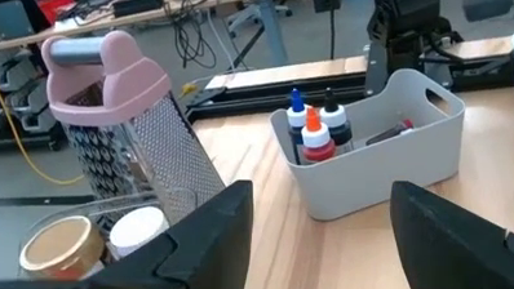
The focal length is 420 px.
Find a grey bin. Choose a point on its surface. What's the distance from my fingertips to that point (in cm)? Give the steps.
Where the fingertips would meet: at (325, 203), depth ~ 11.0 cm
Grey bin: at (367, 154), depth ~ 40.6 cm
Forward = object depth - fingertip depth = 40.6 - 11.0 = 29.6 cm
Right of the fingertips ~ 6.8 cm
Down from the fingertips ~ 0.4 cm
Total distance = sqrt(forward**2 + right**2 + down**2) = sqrt(29.6**2 + 6.8**2 + 0.4**2) = 30.4 cm
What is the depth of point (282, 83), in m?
0.738
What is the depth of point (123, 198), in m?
0.384
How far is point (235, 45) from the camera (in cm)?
339.8
